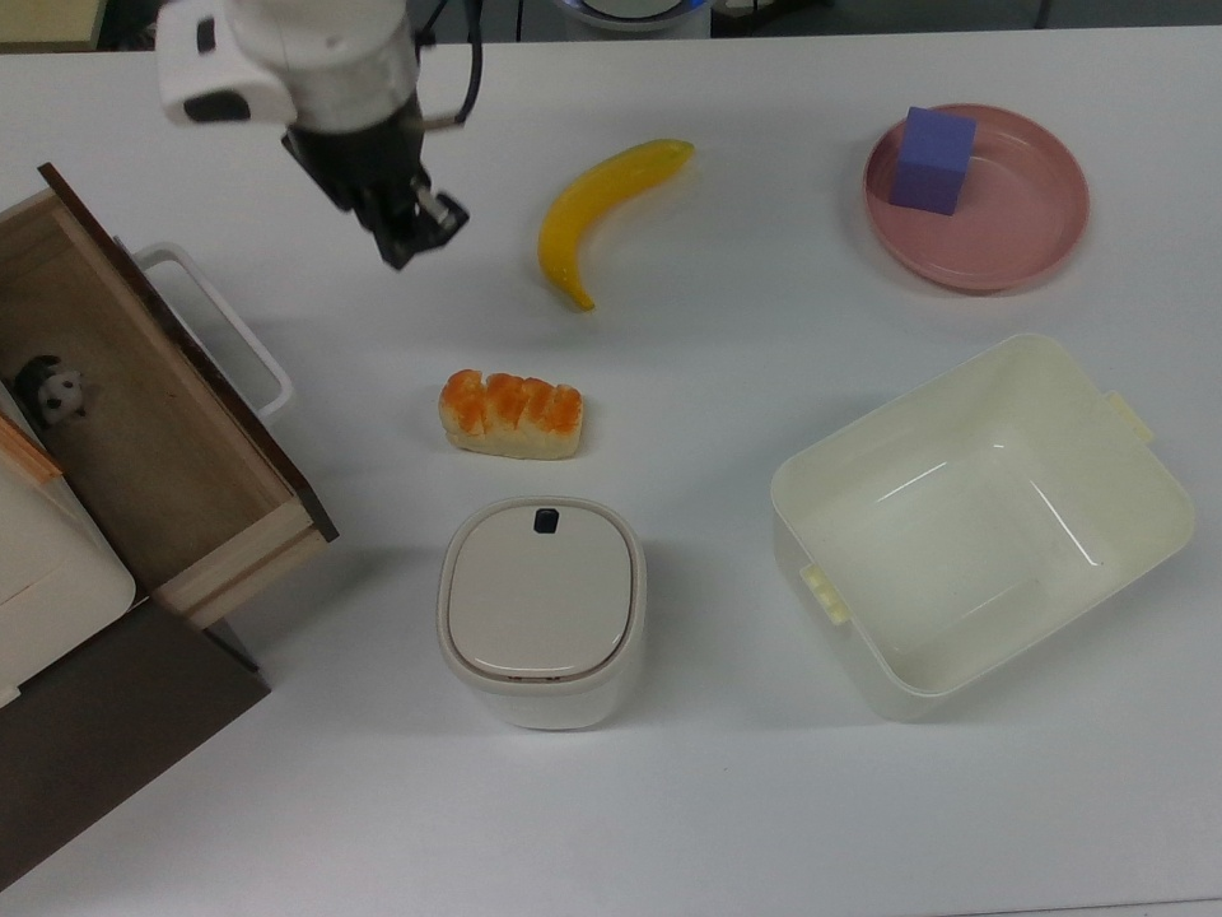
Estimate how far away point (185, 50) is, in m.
0.568
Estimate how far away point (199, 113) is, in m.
0.573
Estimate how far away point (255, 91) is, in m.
0.561
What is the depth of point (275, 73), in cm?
55.2
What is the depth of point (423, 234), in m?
0.692
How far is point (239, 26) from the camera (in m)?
0.537
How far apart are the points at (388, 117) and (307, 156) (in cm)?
5.1
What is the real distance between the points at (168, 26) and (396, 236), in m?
0.187
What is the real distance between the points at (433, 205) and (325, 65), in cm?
13.7
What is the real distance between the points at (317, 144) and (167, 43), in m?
0.083
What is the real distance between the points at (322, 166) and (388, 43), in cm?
10.1
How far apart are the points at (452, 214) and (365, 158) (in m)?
0.072
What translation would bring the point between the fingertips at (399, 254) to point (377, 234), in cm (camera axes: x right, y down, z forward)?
-0.4, -0.6, -3.5
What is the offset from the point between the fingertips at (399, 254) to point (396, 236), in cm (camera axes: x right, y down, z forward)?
1.1, -0.3, -4.5
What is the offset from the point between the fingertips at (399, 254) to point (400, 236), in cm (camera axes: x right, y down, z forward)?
1.4, -0.3, -4.7
